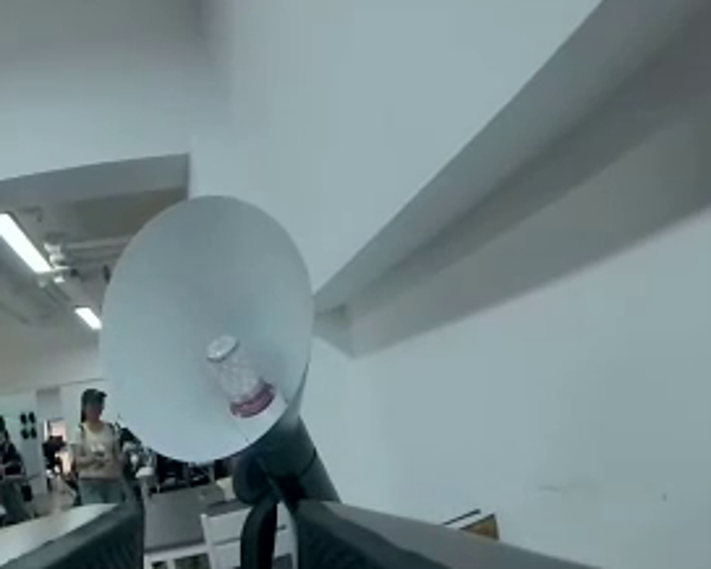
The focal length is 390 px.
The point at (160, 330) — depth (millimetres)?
232 mm.
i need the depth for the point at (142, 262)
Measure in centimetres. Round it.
23 cm.
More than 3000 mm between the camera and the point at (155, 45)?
No.
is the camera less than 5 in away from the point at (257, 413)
No.
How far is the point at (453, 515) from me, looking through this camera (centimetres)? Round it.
76 cm.
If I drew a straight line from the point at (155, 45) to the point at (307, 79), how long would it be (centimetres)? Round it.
103 cm.
